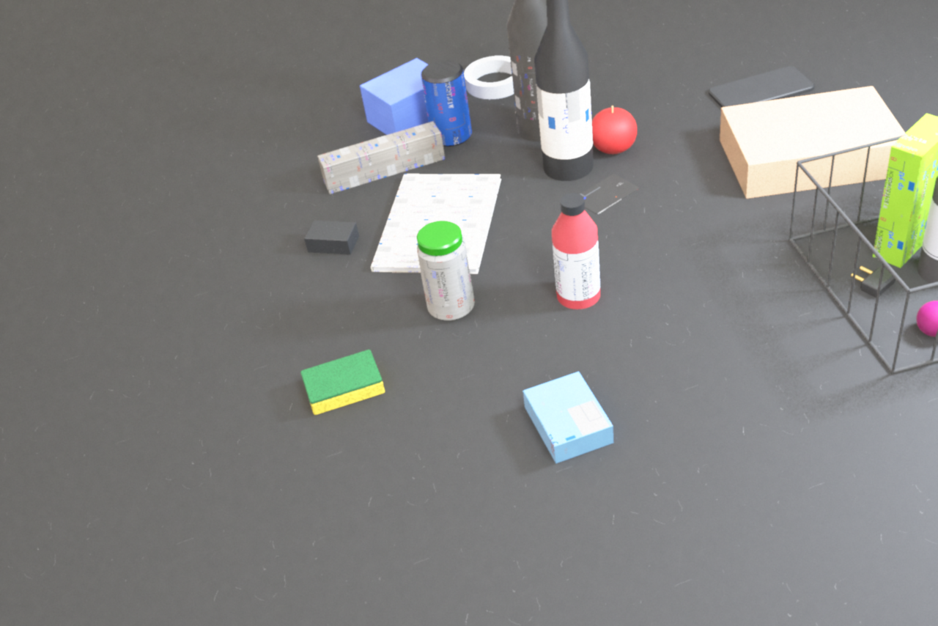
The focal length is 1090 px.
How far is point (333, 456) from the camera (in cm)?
128.9
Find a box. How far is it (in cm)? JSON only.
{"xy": [381, 157], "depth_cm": 167.8}
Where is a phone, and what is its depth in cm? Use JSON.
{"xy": [762, 88], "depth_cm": 175.0}
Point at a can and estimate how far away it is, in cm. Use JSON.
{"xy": [447, 100], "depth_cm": 168.6}
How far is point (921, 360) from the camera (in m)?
1.292
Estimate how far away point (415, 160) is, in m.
1.704
